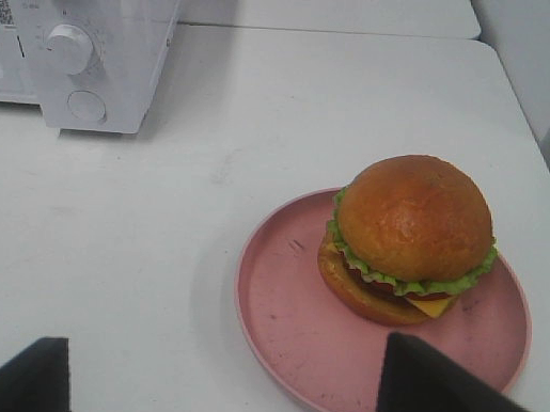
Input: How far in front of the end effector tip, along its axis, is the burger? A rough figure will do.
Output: 22 cm
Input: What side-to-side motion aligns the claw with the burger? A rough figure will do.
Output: right: 13 cm
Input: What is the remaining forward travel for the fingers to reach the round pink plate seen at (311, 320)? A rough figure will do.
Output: 25 cm
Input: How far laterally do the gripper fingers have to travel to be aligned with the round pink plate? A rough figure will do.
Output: right: 7 cm
